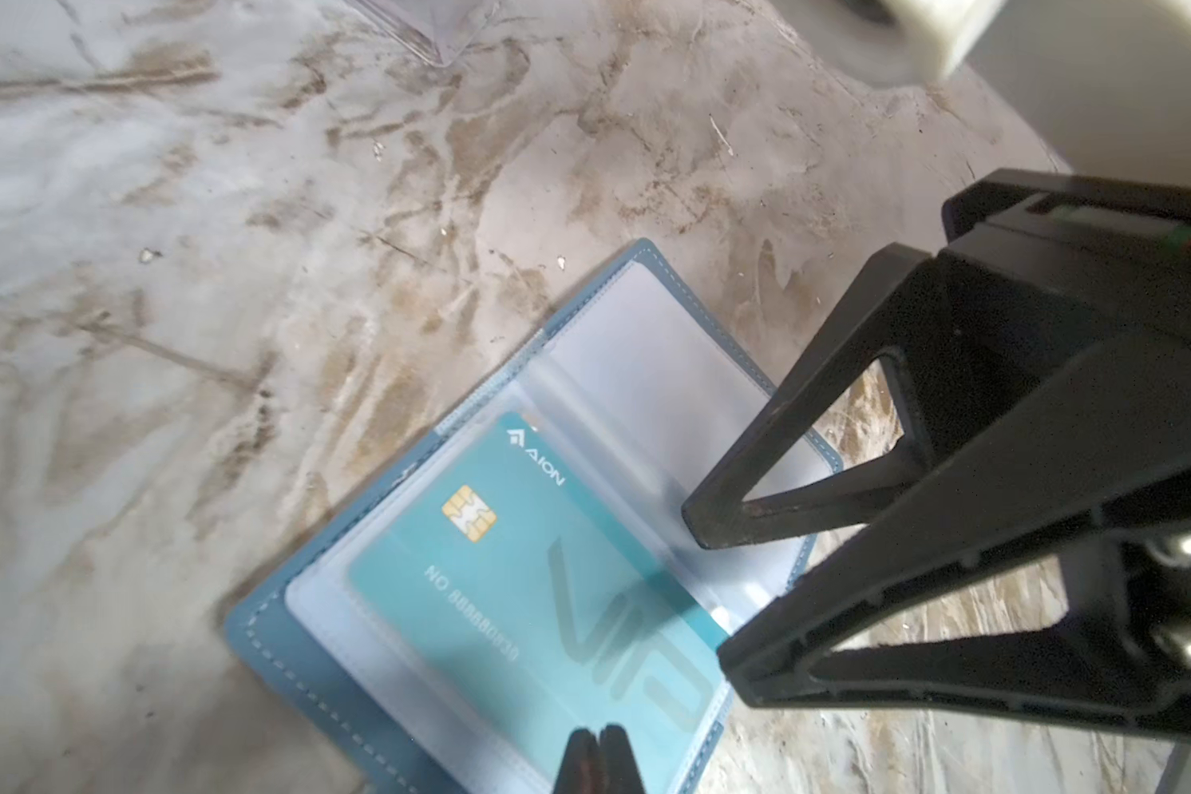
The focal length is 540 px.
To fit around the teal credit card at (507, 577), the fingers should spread 5.4 cm.
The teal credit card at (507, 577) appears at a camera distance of 12.7 cm.
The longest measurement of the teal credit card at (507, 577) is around 8.7 cm.
